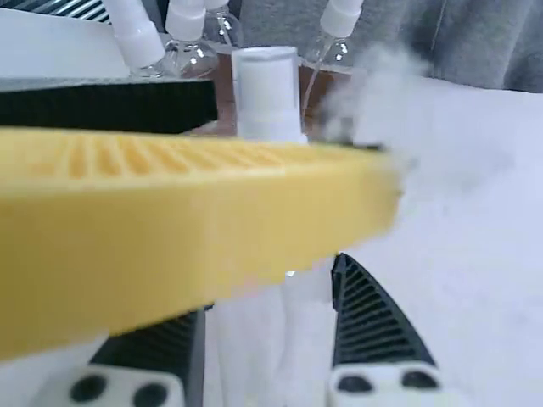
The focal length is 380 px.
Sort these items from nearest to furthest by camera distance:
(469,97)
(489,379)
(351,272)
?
(351,272), (489,379), (469,97)

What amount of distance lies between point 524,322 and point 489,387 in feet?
0.179

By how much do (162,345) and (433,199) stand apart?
0.276 metres

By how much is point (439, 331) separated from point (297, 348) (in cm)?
9.3

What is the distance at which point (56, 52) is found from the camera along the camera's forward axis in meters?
0.440

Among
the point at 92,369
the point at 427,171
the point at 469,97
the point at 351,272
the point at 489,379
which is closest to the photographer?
the point at 92,369

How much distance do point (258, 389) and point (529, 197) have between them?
0.274 m

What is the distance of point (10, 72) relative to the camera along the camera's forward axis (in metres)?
0.407

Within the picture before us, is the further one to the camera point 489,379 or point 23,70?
point 23,70

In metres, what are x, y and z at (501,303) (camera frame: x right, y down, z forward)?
(0.146, 0.066, 0.253)

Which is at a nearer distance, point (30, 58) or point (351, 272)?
point (351, 272)

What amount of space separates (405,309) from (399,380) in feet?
0.606

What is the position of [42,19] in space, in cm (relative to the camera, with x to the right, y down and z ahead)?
(-30.9, -24.2, 49.8)

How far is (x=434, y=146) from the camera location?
362mm

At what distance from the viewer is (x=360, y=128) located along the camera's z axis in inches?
14.71

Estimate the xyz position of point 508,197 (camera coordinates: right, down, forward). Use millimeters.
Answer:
(192, -6, 321)

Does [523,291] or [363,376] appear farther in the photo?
[523,291]

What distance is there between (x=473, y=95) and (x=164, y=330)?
0.437 meters

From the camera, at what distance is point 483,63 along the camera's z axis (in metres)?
0.397

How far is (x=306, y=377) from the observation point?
0.658 feet

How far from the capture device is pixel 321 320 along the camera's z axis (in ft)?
0.725

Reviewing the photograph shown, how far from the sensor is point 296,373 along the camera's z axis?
0.202 m

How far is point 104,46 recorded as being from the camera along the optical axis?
0.458 meters
